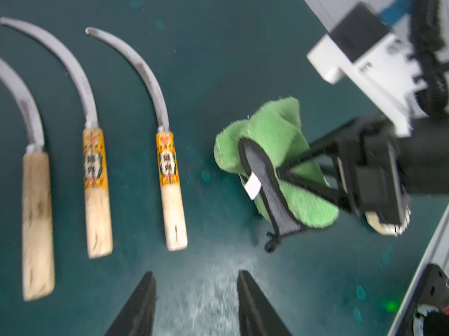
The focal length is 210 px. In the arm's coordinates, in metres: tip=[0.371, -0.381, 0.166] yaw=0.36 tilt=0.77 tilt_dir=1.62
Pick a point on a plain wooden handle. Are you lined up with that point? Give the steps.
Plain wooden handle: pixel (36, 213)
Spot straight below the gripper: (158, 251)
Offset right in the image ~ -0.119 m
Offset up in the image ~ 0.036 m
Image right, in the arm's axes = (cos(yaw), sin(yaw)) = (cos(0.36), sin(0.36)) = (0.936, 0.352)
Image up, in the arm's axes = (-sin(yaw), cos(yaw)) = (-0.352, 0.936)
Move = offset right * image right + offset up * image up = -0.119 * (0.936, 0.352) + 0.036 * (-0.352, 0.936) = (-0.124, -0.008) m
Goal = tip + move = (0.371, -0.381) + (-0.124, -0.008) = (0.247, -0.389) m
Length of the move = sqrt((-0.124)**2 + (-0.008)**2) = 0.124 m
Lined up (within 0.02 m)? 0.124 >= 0.02, so no
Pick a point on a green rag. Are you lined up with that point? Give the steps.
Green rag: pixel (273, 122)
Spot straight below the gripper: (158, 251)
Offset right in the image ~ 0.094 m
Offset up in the image ~ 0.116 m
Image right, in the arm's axes = (cos(yaw), sin(yaw)) = (cos(0.36), sin(0.36)) = (0.936, 0.352)
Image up, in the arm's axes = (-sin(yaw), cos(yaw)) = (-0.352, 0.936)
Move = offset right * image right + offset up * image up = 0.094 * (0.936, 0.352) + 0.116 * (-0.352, 0.936) = (0.047, 0.142) m
Goal = tip + move = (0.371, -0.381) + (0.047, 0.142) = (0.418, -0.239) m
Length of the move = sqrt(0.047**2 + 0.142**2) = 0.150 m
Lined up (within 0.02 m)? 0.150 >= 0.02, so no
